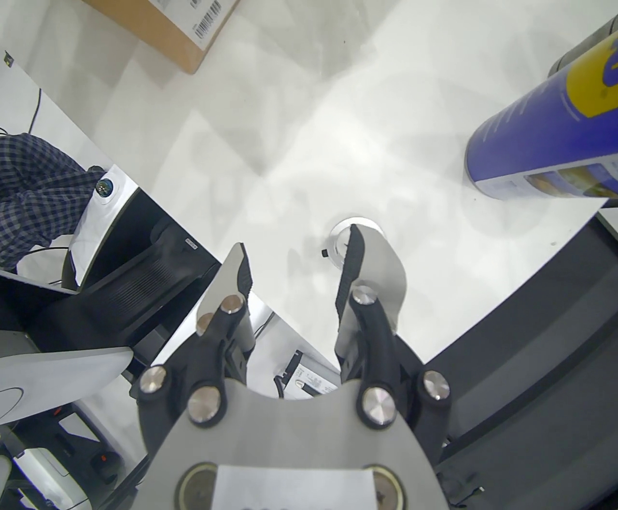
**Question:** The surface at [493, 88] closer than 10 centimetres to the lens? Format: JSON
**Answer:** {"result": false}

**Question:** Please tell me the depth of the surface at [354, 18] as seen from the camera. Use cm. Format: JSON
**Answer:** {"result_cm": 17.9}

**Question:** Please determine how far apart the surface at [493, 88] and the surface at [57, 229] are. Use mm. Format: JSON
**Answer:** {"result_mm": 922}

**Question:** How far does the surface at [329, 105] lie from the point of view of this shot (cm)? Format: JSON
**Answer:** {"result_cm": 19.6}

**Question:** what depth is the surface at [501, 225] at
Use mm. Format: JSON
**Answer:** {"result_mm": 177}

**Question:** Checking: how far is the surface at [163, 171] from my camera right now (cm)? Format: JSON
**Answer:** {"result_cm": 25.0}

